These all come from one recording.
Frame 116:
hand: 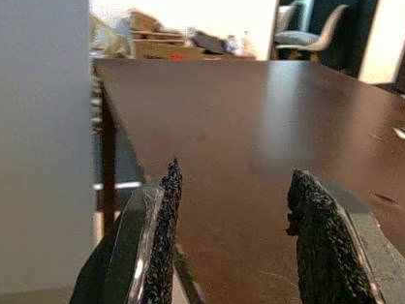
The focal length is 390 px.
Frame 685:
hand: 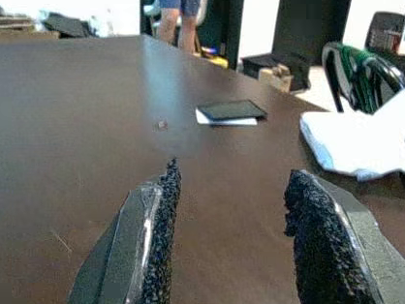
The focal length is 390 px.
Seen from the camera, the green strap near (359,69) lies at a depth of 83.2 cm.
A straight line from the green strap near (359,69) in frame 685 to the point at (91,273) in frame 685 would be 85.7 cm long.
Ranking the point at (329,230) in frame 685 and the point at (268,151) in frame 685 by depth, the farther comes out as the point at (268,151) in frame 685.
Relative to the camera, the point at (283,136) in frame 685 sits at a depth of 49.9 cm.
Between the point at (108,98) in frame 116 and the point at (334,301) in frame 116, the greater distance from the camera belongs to the point at (108,98) in frame 116.
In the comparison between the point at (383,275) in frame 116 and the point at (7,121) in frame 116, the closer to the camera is the point at (383,275) in frame 116.
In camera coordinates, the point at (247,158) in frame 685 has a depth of 44.3 cm.
